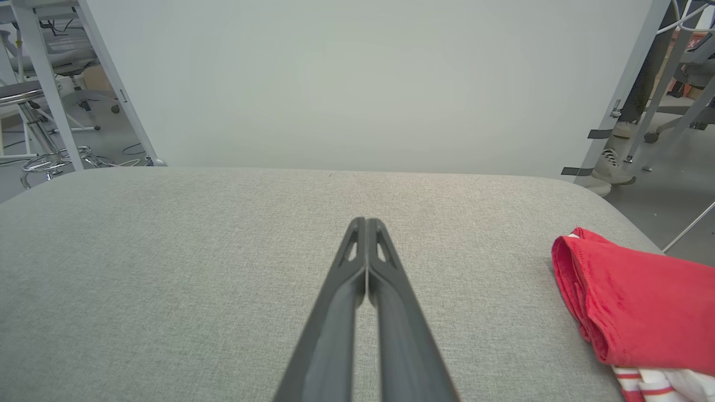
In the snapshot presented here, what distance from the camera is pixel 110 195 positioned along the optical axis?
1.475 ft

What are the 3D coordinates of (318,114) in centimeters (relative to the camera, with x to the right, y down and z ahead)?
(-9.5, -21.0, 67.7)

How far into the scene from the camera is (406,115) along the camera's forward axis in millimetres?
639

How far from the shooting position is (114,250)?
0.333 meters

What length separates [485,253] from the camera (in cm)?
31.6

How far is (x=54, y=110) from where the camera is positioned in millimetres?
978

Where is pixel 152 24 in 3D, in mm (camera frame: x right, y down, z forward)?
(-479, -411, 617)

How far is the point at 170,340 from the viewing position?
0.786 ft

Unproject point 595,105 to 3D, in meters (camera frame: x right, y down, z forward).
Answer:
(0.493, -0.196, 0.551)

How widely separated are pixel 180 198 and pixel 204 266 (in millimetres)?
178

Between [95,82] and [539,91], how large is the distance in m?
3.127

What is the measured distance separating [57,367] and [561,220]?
1.890 feet

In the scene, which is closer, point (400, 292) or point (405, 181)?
point (400, 292)

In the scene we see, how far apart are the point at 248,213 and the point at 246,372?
21.6 centimetres

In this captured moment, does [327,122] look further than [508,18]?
Yes

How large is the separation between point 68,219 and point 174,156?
19.85 inches

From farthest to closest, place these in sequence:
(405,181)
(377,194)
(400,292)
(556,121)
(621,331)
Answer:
(556,121), (405,181), (377,194), (621,331), (400,292)

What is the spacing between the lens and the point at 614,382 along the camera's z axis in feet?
0.673

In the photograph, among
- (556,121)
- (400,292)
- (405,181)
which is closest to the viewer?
(400,292)

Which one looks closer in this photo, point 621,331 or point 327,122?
point 621,331

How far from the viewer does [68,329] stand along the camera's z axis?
9.83 inches

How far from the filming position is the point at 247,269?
0.302 meters

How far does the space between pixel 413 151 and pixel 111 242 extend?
59.8 cm
